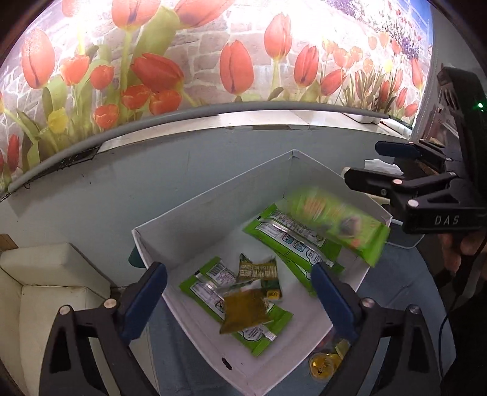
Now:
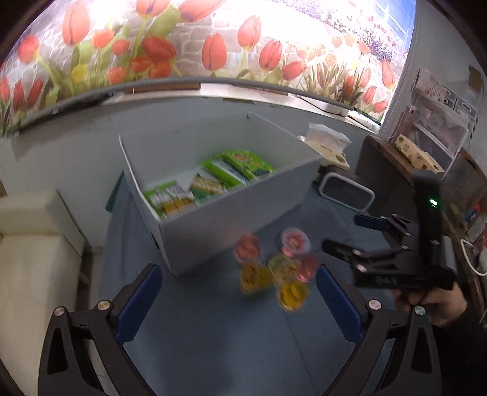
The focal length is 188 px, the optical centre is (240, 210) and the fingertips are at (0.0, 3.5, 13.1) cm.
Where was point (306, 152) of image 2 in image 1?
[372, 211]
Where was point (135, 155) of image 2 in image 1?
[158, 242]
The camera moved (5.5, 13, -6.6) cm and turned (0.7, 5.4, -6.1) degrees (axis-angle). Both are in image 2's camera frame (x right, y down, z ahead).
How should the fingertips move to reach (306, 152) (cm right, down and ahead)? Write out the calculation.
In image 1: (372, 211)
Lens distortion: too large to triangulate
Depth by eye ≈ 32.1 cm
Right of the camera ≈ 12.1 cm
Down from the camera ≈ -10.8 cm
Offset = (right, down, depth) - fingertips = (12.1, -10.8, 32.1) - (0.0, 3.5, 13.1) = (12.1, -14.3, 19.0) cm
Would the fingertips close on that exact spot? no
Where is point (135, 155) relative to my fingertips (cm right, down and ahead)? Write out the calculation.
In image 1: (158, 242)
Lens distortion: too large to triangulate
Depth by eye ≈ 27.9 cm
Right of the camera ≈ -18.4 cm
Down from the camera ≈ -9.7 cm
Offset = (right, down, depth) - fingertips = (-18.4, -9.7, 27.9) - (0.0, 3.5, 13.1) = (-18.4, -13.2, 14.8) cm
Would the fingertips close on that exact spot? no
